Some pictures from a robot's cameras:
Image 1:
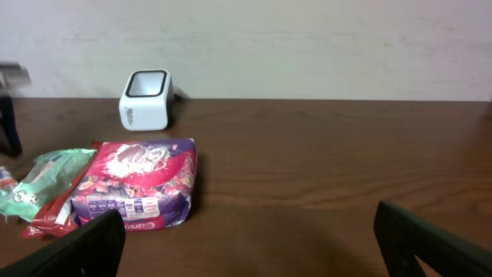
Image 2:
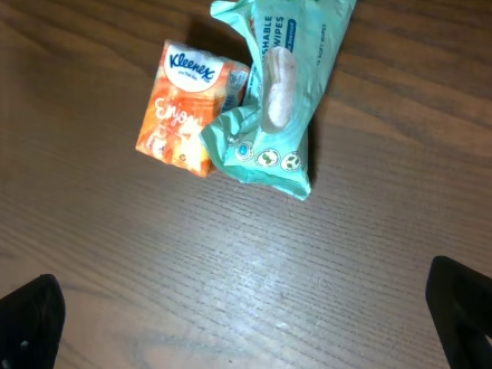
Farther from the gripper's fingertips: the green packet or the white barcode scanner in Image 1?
the white barcode scanner

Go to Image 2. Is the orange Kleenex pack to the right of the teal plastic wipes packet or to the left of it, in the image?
left

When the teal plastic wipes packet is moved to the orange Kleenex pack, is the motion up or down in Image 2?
down

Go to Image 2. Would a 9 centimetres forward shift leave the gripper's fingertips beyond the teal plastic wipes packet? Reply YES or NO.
NO

